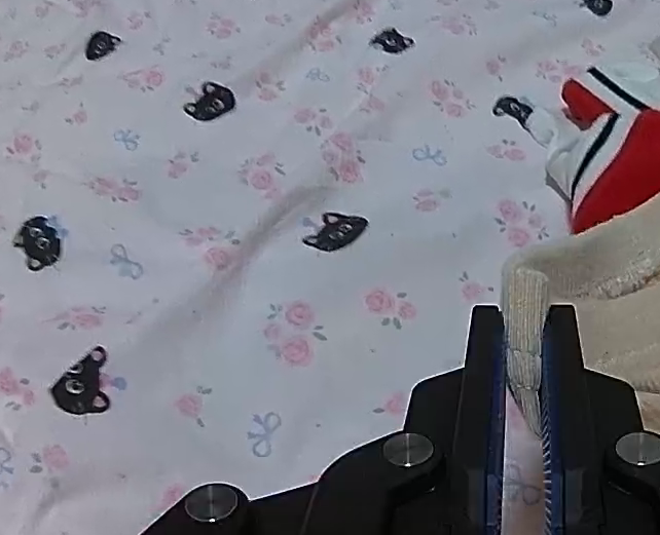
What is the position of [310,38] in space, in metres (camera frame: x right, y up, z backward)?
(-0.018, 0.158, -0.425)

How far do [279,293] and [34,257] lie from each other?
13.5 centimetres

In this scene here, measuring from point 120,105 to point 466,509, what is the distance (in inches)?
14.38

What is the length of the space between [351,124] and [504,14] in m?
0.172

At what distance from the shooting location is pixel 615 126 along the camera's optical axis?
0.960ft

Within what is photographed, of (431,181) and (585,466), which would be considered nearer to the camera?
(585,466)

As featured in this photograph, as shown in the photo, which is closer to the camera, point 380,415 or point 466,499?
point 466,499

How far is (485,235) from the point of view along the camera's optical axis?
1.007 ft

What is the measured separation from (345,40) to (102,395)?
0.293m

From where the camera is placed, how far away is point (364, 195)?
0.326 metres

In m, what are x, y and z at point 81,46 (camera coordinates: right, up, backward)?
(-0.193, 0.151, -0.428)

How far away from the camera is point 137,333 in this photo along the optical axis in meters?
0.267

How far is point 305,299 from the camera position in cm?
28.6

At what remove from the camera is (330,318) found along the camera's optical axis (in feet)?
0.919

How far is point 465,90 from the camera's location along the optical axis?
0.381 m

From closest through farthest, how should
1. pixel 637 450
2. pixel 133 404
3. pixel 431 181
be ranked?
pixel 637 450
pixel 133 404
pixel 431 181

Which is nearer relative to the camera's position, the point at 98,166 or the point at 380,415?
the point at 380,415

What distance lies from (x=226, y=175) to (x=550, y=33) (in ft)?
0.837

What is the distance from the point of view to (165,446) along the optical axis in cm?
24.2

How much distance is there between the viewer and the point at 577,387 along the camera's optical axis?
9.1cm

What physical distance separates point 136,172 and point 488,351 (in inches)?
11.20

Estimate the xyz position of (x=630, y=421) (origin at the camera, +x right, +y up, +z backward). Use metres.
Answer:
(0.042, -0.024, -0.082)

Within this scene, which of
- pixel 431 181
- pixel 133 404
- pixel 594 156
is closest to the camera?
pixel 133 404
